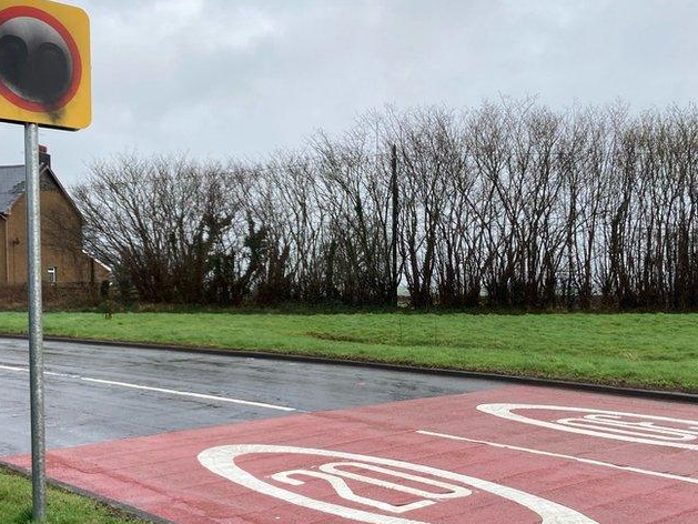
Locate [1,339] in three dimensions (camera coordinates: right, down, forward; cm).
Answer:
(-1078, 240, 2537)

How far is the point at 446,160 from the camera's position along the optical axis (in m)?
35.6

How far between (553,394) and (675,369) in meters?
3.24

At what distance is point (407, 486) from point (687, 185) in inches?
1217

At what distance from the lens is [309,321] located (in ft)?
99.9

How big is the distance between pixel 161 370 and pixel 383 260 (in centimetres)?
2199

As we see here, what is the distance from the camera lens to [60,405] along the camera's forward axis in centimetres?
1162

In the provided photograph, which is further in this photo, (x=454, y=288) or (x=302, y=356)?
(x=454, y=288)

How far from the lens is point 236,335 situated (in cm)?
2294

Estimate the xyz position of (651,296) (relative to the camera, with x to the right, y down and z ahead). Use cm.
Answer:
(1301, 150, 3405)

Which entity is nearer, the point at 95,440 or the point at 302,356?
the point at 95,440

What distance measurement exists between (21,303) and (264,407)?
38.6 metres

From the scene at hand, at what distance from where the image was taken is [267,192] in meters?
39.4

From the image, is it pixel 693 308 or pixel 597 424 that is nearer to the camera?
pixel 597 424

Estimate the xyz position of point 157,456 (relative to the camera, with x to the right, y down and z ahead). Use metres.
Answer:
(-1.95, 1.98, 8.22)

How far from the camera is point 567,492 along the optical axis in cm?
656

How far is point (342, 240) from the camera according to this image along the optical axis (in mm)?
37969

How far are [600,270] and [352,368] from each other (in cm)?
2072

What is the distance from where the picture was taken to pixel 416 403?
38.2ft

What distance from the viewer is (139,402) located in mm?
11921

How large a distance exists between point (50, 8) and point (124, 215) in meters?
38.2

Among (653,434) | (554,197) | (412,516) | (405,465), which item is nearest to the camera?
(412,516)

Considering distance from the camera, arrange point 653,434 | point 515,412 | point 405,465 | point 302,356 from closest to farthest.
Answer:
1. point 405,465
2. point 653,434
3. point 515,412
4. point 302,356
